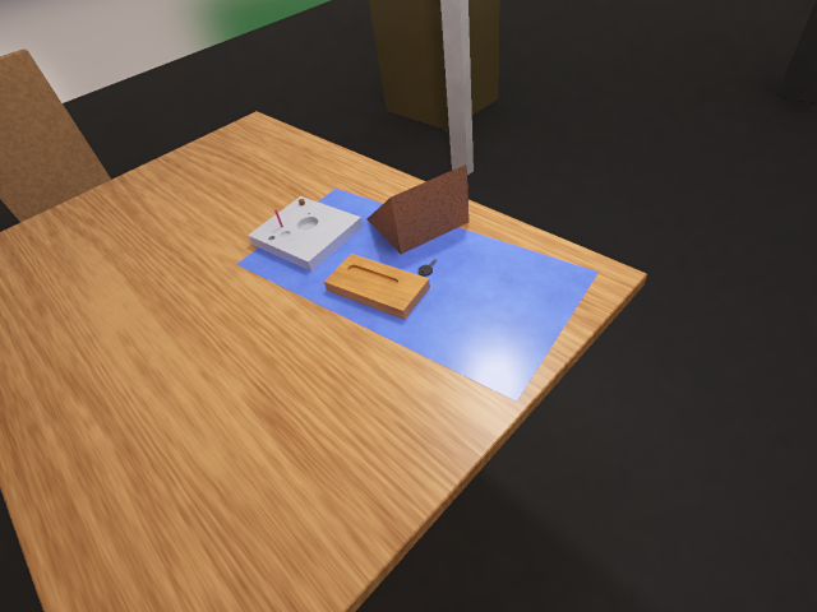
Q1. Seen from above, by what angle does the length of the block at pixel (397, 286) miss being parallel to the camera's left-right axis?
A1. 32°

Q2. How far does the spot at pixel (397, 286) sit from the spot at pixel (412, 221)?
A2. 13.7 cm

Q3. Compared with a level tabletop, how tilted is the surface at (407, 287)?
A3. 0°

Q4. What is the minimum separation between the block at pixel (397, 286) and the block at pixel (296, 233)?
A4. 5.6 cm

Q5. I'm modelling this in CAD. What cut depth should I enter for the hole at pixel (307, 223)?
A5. 1.4 cm

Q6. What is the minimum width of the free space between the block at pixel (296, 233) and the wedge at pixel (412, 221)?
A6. 1.8 cm

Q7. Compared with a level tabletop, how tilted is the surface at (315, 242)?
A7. 0°

